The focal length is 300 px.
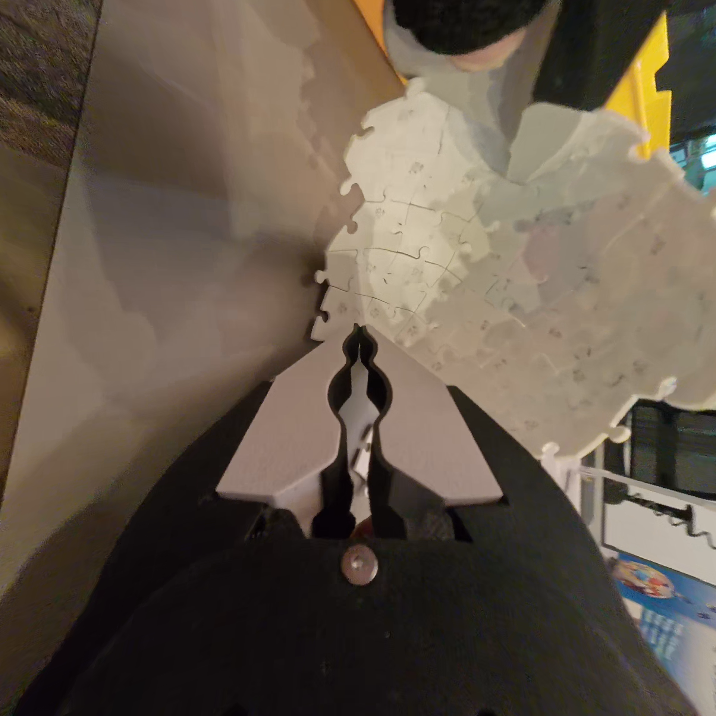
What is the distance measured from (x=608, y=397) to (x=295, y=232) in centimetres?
13.3

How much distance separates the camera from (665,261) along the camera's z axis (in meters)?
0.085

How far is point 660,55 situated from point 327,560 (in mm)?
454

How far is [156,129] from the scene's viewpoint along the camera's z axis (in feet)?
0.327

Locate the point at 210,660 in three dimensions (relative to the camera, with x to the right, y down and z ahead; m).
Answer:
(-0.020, 0.040, 0.040)

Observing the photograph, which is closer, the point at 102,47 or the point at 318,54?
the point at 102,47

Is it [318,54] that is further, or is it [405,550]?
[318,54]

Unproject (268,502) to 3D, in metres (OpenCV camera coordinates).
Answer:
(-0.019, 0.030, 0.063)

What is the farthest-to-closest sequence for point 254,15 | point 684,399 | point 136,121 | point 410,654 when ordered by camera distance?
1. point 254,15
2. point 136,121
3. point 684,399
4. point 410,654

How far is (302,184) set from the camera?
0.137 meters

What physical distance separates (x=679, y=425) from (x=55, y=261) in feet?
7.395

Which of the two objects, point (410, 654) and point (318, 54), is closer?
point (410, 654)

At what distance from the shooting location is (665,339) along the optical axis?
8.3 cm

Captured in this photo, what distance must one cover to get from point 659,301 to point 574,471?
408mm

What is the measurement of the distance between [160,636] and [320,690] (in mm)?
23

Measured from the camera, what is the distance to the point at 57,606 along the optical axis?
8.3 centimetres

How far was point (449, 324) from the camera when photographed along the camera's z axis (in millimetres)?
155

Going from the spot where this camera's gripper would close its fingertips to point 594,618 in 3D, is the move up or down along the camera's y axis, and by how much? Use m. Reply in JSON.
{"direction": "down", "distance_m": 0.056}

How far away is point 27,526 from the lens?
79 mm

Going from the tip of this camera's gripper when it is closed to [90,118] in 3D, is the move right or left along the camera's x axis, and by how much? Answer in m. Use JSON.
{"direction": "left", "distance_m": 0.080}

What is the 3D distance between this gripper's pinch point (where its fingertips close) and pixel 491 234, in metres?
0.074

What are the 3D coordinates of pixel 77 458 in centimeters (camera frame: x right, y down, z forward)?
(-8.1, 2.9, 8.6)

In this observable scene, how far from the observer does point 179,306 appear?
10.4cm

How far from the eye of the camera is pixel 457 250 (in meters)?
0.146

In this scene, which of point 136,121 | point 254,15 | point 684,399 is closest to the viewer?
point 684,399

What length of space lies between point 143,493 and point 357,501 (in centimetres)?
9.6

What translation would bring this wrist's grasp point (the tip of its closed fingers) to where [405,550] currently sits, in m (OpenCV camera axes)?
(0.008, 0.048, -0.101)
